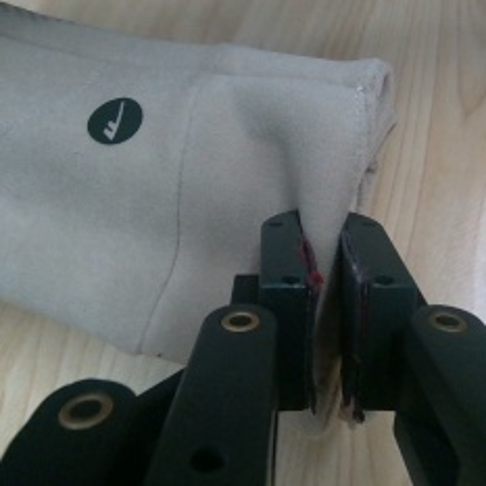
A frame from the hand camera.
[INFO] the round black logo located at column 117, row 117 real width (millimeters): 17
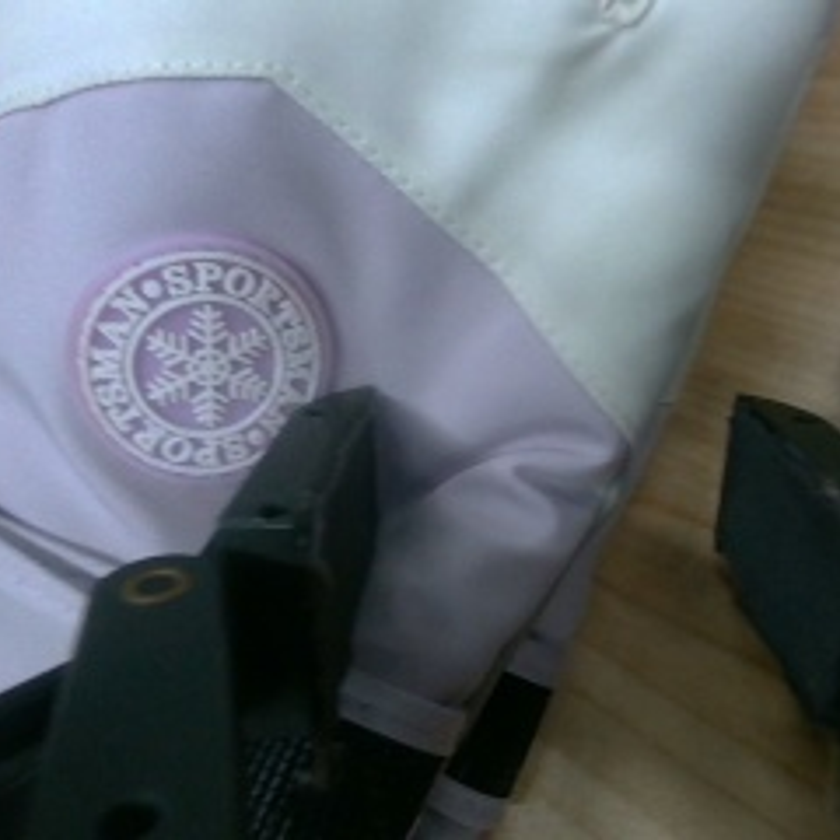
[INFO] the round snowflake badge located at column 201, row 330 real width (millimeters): 32
